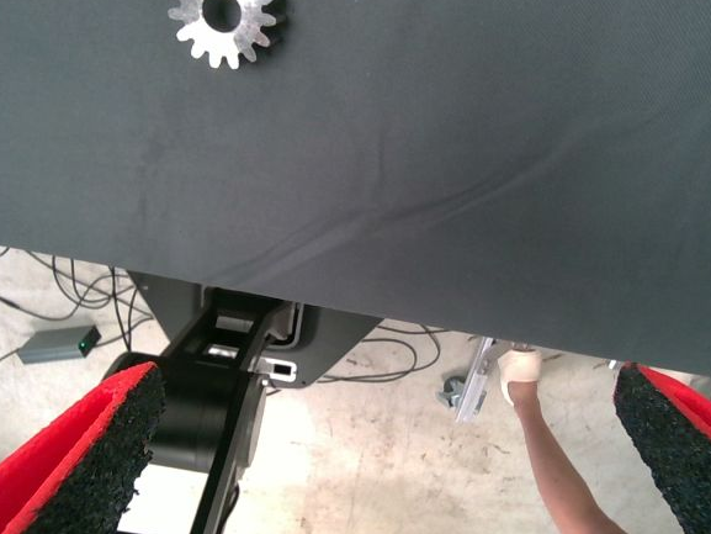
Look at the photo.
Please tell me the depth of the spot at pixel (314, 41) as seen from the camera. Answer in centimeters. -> ~20.5 cm
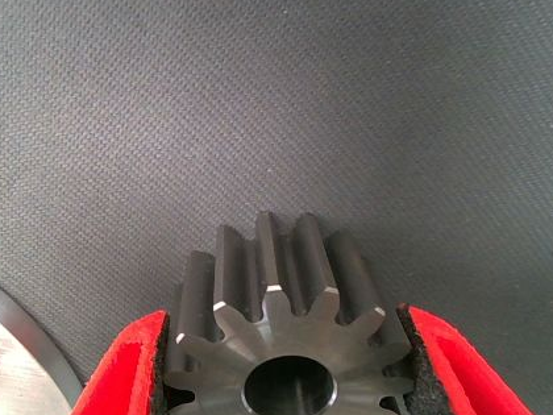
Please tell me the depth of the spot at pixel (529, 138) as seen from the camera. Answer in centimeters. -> ~9.4 cm
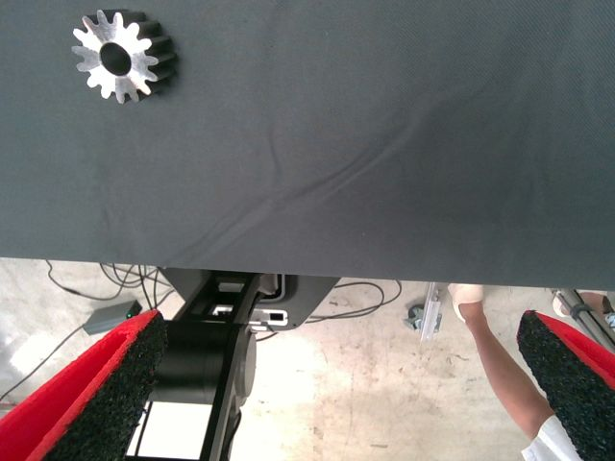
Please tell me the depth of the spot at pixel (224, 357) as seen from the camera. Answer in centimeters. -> ~54.2 cm
